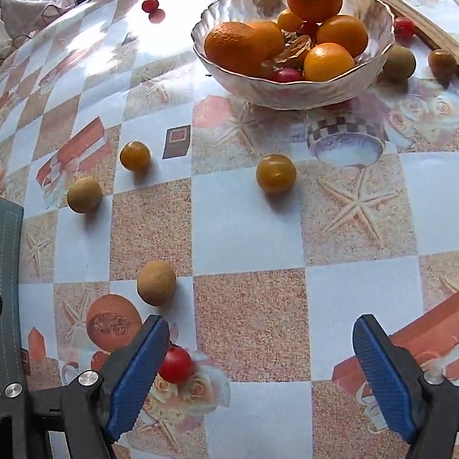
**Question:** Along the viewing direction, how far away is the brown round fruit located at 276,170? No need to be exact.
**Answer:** 6in

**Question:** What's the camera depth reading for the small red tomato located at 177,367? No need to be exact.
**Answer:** 6in

